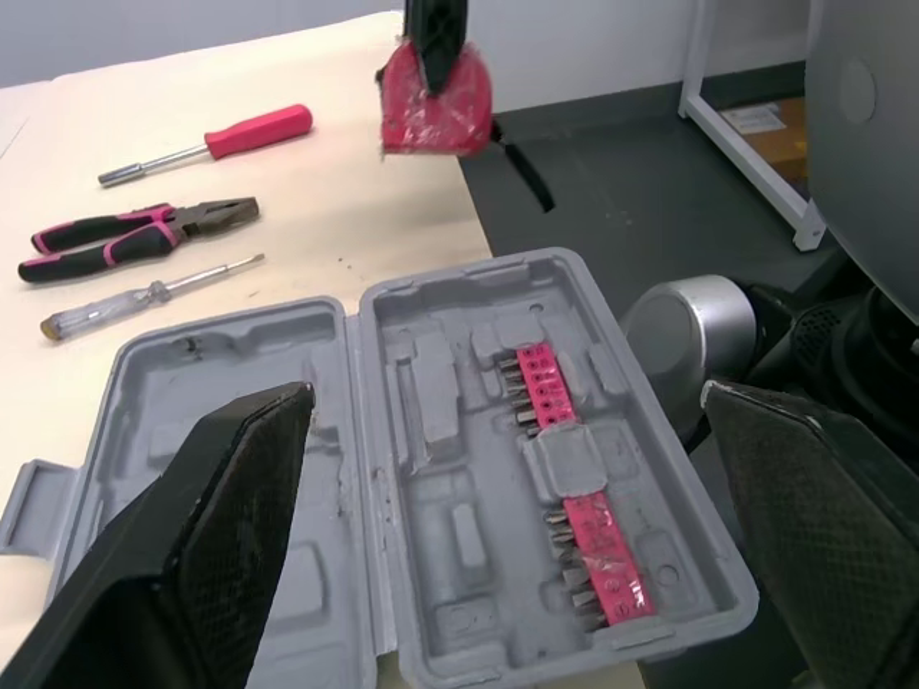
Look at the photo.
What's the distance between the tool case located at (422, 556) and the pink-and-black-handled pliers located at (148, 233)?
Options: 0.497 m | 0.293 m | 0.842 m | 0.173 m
0.293 m
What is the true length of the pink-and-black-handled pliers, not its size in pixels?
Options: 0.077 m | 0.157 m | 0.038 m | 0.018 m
0.157 m
